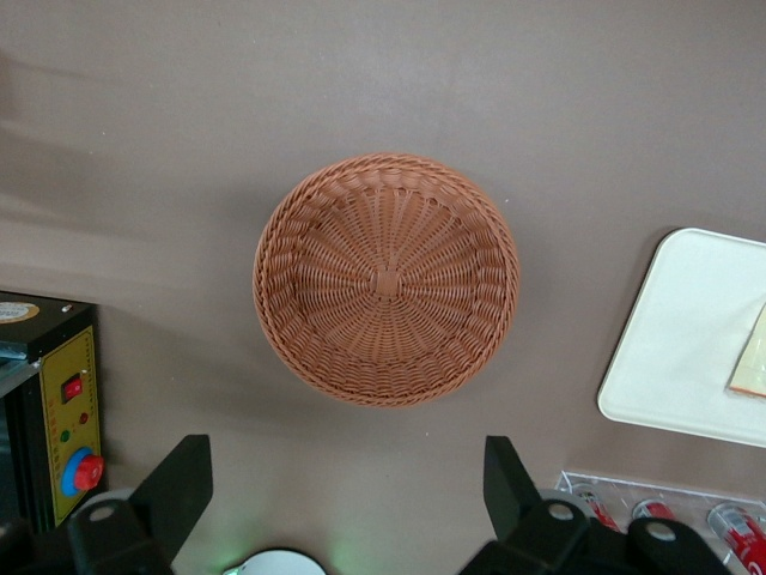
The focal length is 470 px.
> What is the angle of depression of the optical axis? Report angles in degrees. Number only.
72
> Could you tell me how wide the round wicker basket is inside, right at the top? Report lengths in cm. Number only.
27.5
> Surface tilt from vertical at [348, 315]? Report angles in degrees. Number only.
85
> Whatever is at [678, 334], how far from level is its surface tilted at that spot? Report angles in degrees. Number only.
0
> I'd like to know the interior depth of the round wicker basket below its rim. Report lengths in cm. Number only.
4.7
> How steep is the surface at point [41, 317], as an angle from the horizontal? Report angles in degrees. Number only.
90
